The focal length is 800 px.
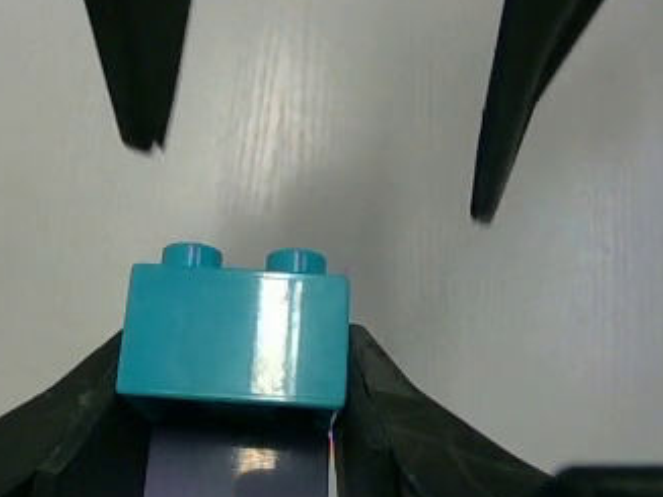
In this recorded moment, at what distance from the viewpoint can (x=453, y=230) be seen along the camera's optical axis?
418 mm

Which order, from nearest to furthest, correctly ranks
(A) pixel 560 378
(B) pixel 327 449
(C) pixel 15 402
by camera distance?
(B) pixel 327 449 < (C) pixel 15 402 < (A) pixel 560 378

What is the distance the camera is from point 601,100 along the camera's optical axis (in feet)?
1.459

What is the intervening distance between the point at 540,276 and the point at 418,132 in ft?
0.323

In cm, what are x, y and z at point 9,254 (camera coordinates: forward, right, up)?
(39.6, -16.6, -0.3)

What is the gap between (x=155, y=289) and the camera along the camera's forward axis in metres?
0.109

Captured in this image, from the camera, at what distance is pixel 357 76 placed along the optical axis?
1.430ft

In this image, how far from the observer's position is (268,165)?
1.374 feet

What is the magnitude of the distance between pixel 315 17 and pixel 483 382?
217 mm

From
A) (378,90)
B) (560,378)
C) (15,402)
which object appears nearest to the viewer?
(15,402)

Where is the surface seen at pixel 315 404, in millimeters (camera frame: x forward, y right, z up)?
(106, -2, -21)

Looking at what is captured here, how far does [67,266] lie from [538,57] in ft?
1.017

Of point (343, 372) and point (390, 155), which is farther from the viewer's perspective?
point (390, 155)

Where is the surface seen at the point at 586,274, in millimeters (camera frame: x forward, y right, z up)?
(418, 131, -14)

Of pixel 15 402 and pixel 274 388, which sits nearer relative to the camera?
pixel 274 388

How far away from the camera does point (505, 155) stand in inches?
6.13

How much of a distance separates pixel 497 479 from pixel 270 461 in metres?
0.059

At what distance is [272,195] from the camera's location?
0.415 meters

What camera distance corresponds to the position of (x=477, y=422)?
39.4 centimetres

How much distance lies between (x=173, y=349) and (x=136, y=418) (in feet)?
0.077

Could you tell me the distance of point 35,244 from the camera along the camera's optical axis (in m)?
0.398

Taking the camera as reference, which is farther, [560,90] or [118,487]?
[560,90]

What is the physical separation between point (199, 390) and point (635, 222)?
370mm
